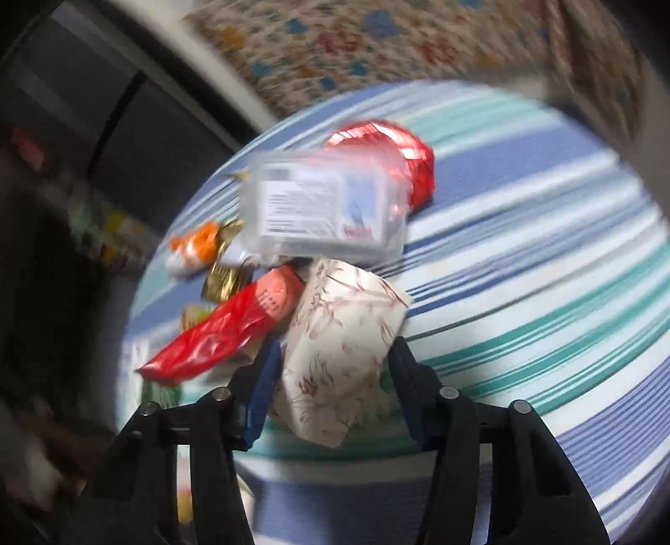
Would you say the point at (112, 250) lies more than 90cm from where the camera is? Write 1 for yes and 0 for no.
1

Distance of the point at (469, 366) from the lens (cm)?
11cm, roughly.

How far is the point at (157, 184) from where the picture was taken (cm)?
Somewhere near 89cm.

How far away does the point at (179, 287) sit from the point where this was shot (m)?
Somewhere near 0.27m.

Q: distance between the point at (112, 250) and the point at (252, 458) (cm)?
The distance is about 200cm.

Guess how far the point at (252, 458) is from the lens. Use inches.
Maybe 5in.

